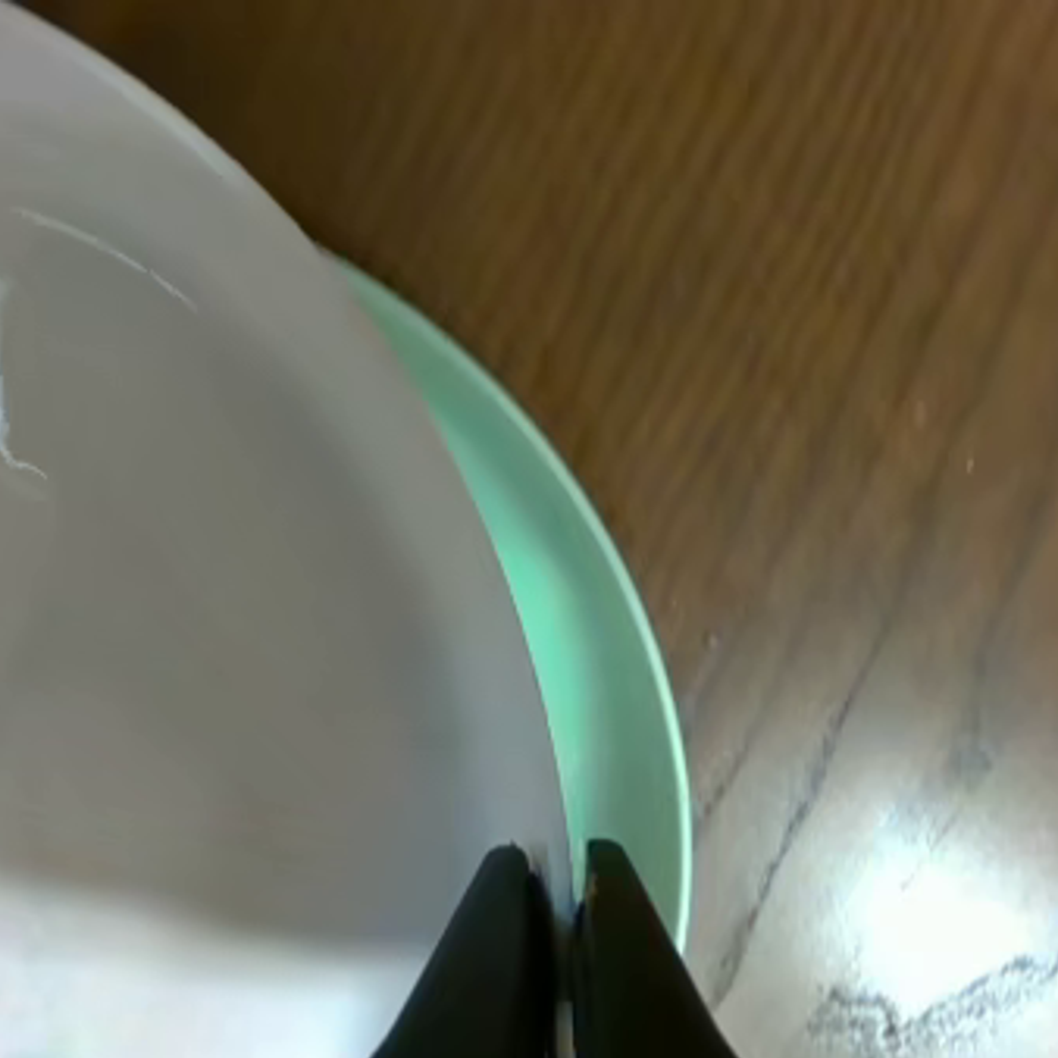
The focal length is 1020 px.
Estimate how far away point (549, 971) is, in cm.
8.1
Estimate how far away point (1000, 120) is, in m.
0.158
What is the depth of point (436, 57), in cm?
15.3
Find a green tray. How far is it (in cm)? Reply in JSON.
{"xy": [599, 671], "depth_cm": 15.4}
